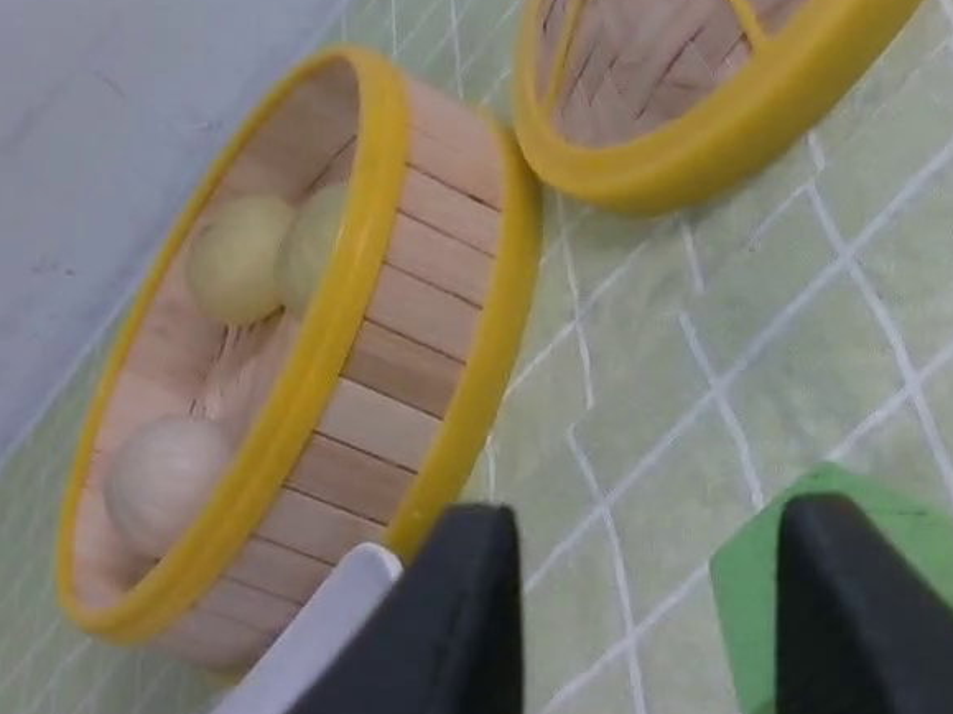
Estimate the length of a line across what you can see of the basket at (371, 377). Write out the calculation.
Real size ~ 20.2 cm
Edges: (169, 651), (446, 98)
Size in the image = sqrt((446 - 169)**2 + (651 - 98)**2) = 618 px
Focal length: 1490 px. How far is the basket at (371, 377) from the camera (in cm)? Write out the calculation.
Depth = focal length * real size / size in the image = 1490 * 20.2 / 618 = 48.7 cm
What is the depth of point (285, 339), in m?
0.595
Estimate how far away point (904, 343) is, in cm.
32.1
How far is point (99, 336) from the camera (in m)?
0.981
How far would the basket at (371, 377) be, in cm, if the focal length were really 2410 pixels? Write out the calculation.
Depth = focal length * real size / size in the image = 2410 * 20.2 / 618 = 78.8 cm
